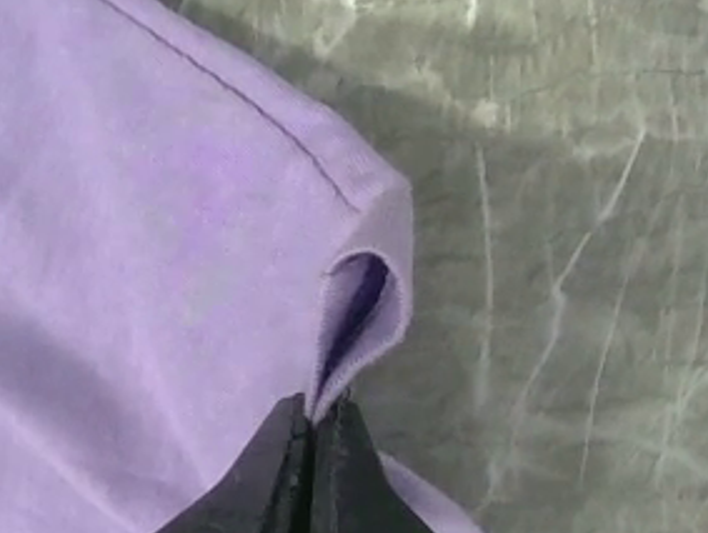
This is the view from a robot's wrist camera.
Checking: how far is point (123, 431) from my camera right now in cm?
21.4
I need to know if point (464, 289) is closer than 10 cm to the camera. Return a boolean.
False
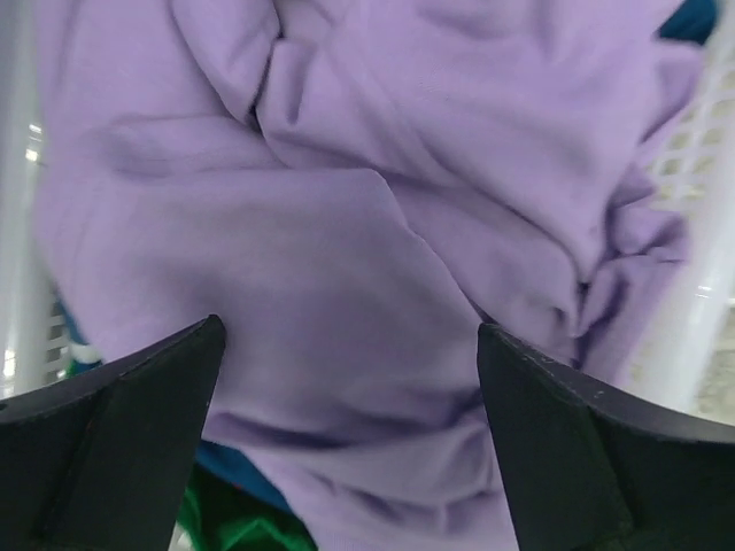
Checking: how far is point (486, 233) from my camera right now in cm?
15.9
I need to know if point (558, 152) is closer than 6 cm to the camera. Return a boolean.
False
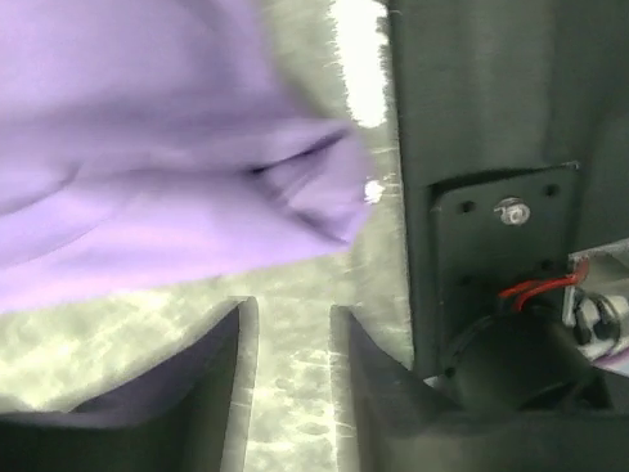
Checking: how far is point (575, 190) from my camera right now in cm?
23.5
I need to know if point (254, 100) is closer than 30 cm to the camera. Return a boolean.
True
